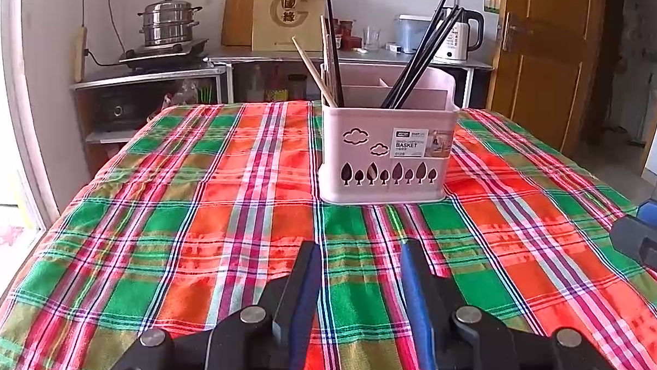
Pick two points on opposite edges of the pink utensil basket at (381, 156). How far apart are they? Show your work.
True size ≈ 14.1 cm
Opposite edges: (322, 132), (452, 140)
Size in the image = √((452 − 322)² + (140 − 132)²) = 130 px
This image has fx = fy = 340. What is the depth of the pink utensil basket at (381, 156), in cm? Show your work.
Depth = focal length × true size / size in the image = 340 × 14.1 / 130 = 36.9 cm
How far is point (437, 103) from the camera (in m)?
0.39
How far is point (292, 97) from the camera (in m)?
1.60
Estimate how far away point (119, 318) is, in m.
0.19
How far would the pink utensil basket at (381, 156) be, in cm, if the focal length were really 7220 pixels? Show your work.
Depth = focal length × true size / size in the image = 7220 × 14.1 / 130 = 783.1 cm
